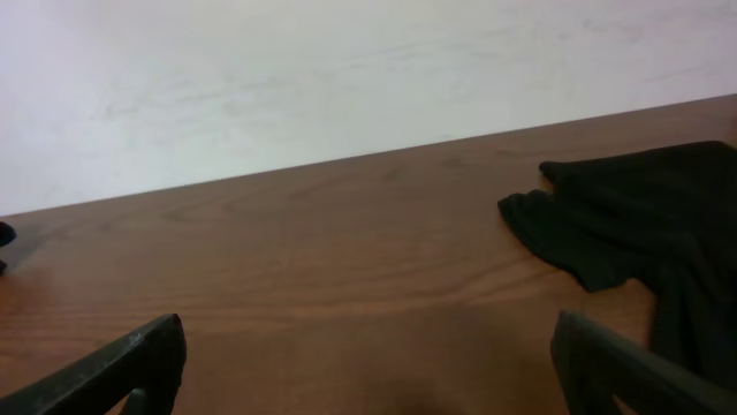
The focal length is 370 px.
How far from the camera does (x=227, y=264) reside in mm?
428

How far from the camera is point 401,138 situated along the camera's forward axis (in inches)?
23.84

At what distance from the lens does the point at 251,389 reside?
11.06 inches

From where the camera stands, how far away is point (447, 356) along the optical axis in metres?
0.27

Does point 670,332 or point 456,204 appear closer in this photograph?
point 670,332

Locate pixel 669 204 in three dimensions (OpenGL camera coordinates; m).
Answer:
(0.280, 0.001, -0.340)

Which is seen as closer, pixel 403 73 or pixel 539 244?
pixel 539 244

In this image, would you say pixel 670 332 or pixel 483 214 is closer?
pixel 670 332

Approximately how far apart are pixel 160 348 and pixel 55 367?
14.48 inches

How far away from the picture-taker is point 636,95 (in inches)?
22.30

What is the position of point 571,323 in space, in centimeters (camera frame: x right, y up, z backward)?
(4.9, -2.8, -8.8)

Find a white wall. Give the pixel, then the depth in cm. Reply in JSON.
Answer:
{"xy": [347, 81], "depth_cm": 56.1}

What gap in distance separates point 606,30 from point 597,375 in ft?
1.97

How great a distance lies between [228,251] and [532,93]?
0.49 metres

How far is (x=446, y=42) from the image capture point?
0.53m

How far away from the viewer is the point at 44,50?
1.780 feet

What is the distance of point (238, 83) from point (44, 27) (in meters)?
0.28

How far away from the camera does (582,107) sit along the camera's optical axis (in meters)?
0.58
